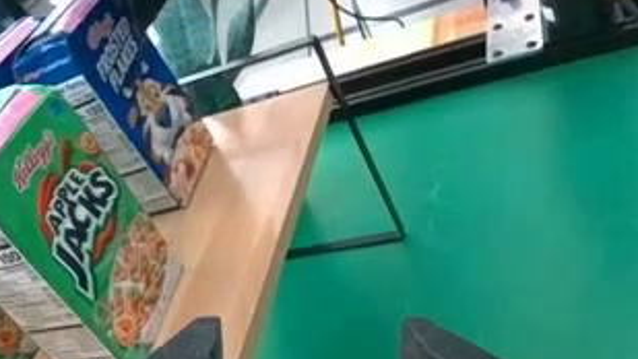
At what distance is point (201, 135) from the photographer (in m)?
0.44

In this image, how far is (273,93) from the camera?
49.8 centimetres

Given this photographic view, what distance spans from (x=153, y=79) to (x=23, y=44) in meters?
0.08

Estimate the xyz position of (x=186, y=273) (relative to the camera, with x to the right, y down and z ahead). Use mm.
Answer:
(-71, 50, 350)

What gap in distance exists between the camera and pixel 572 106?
578 millimetres

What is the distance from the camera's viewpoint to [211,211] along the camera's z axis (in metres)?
0.39

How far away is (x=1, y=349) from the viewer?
325 mm

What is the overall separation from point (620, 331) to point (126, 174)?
0.976ft

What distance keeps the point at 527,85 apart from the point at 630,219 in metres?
0.20

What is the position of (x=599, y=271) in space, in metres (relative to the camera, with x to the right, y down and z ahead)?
(0.174, 0.058, 0.433)

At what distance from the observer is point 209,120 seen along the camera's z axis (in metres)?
0.49

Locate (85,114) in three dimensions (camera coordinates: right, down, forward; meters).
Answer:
(-0.128, -0.036, 0.358)

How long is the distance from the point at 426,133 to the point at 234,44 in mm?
198

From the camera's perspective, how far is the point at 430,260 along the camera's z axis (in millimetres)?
498

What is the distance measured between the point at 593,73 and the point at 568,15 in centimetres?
5.8

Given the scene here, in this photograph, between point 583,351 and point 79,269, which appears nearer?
point 79,269

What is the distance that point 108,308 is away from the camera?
0.958ft

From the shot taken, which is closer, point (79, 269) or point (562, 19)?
point (79, 269)

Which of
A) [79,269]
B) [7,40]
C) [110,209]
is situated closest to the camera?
[79,269]

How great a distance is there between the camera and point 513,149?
56.3cm

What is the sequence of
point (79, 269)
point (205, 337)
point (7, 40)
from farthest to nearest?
point (7, 40) > point (79, 269) > point (205, 337)

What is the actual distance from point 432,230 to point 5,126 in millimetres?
341

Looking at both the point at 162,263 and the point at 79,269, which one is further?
the point at 162,263
